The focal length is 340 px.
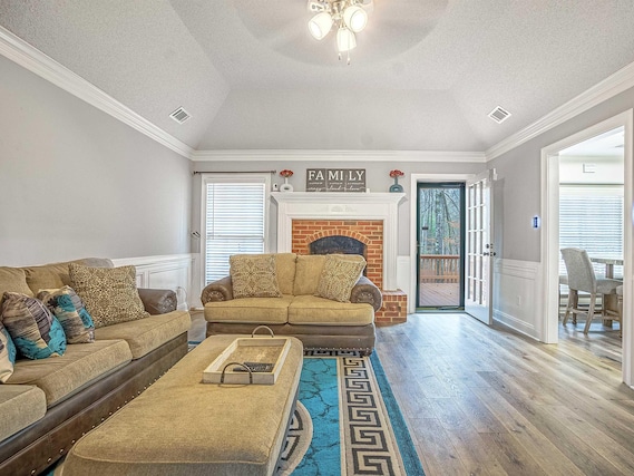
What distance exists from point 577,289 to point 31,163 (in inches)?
240

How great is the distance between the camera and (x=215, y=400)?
1.41 meters

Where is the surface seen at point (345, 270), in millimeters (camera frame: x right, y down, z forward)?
(303, 335, 3520)

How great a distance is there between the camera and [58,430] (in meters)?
1.66

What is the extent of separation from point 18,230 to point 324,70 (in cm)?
322

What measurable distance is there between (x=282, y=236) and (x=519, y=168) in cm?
338

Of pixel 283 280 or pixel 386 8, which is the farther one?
pixel 283 280

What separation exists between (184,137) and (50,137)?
2.15m

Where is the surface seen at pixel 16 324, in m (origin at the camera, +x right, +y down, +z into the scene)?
(-1.55, 0.45, 1.82)

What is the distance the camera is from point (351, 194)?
16.8 ft

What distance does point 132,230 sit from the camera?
12.9 feet

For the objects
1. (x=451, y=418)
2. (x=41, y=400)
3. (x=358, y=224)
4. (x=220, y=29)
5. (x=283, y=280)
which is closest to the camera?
(x=41, y=400)

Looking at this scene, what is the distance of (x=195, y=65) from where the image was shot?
12.3 feet

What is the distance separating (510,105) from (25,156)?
183 inches

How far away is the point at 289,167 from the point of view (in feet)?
17.6

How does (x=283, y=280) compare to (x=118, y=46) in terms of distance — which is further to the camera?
(x=283, y=280)

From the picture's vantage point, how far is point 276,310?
3263mm

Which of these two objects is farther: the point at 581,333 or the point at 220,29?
the point at 581,333

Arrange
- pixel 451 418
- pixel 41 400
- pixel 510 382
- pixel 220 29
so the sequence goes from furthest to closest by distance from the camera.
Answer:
pixel 220 29
pixel 510 382
pixel 451 418
pixel 41 400

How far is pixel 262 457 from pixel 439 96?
4.55 metres

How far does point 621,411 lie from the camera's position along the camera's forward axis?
222 cm

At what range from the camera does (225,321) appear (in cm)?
331

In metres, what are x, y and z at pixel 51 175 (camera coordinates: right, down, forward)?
(-2.16, -0.51, 2.87)
